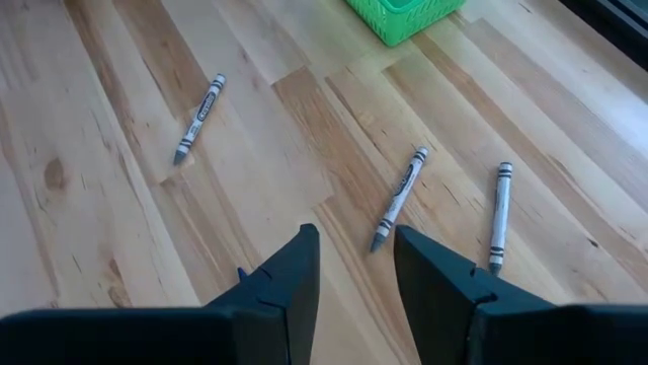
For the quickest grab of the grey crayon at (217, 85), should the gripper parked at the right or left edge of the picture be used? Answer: left
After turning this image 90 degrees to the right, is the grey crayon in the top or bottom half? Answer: top
